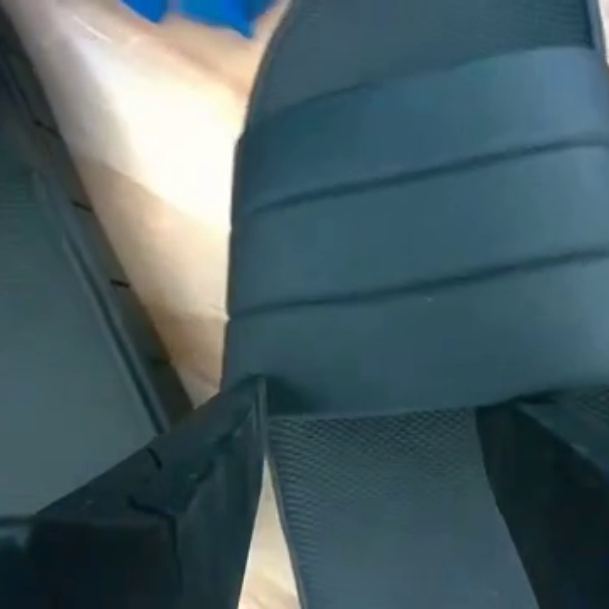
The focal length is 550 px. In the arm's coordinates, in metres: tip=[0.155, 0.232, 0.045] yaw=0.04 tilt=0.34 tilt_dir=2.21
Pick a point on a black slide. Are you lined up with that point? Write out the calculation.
Black slide: pixel (444, 237)
Where the gripper would land: (383, 393)
Gap right in the picture ≈ 0.011 m
Gap up in the picture ≈ 0.031 m
Picture right, in the arm's axes = (cos(yaw), sin(yaw)) = (cos(0.04), sin(0.04)) = (0.999, 0.040)
Picture up, in the arm's axes = (-sin(yaw), cos(yaw)) = (-0.040, 0.999)
Move = gap right * picture right + gap up * picture up = 0.011 * (0.999, 0.040) + 0.031 * (-0.040, 0.999) = (0.010, 0.031) m
New position = tip + move = (0.155, 0.232) + (0.010, 0.031) = (0.165, 0.263) m
Length of the move = sqrt(0.010^2 + 0.031^2) = 0.033 m
Lined up (within 0.02 m)? 0.033 >= 0.02, so no
